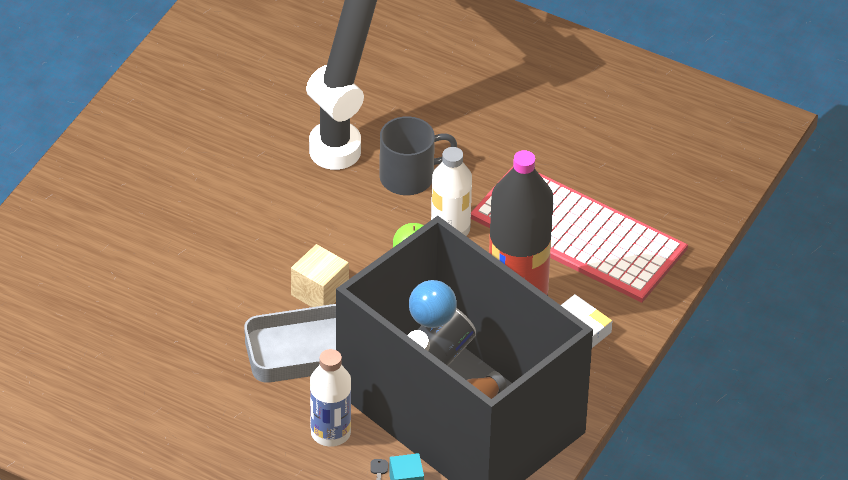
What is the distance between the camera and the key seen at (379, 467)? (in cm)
510cm
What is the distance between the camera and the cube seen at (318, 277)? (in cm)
527cm
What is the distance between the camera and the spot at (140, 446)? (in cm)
513cm
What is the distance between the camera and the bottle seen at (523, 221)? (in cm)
512cm
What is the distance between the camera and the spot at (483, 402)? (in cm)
491cm
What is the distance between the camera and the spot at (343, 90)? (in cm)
540cm
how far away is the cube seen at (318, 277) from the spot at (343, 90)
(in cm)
30cm
